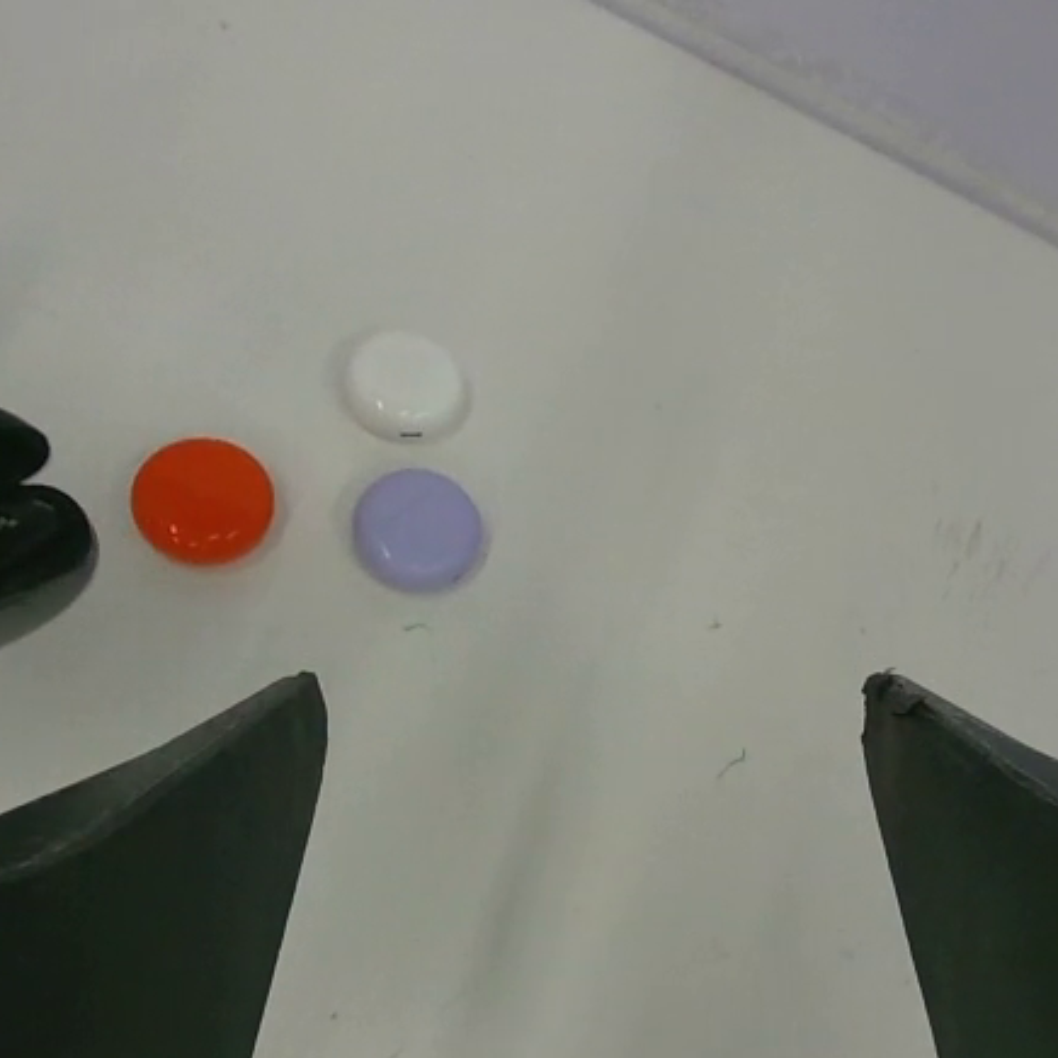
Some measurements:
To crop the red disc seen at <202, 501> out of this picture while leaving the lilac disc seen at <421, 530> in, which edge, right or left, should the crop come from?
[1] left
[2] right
[1] left
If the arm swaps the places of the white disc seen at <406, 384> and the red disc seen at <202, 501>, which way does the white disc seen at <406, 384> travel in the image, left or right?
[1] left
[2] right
[1] left
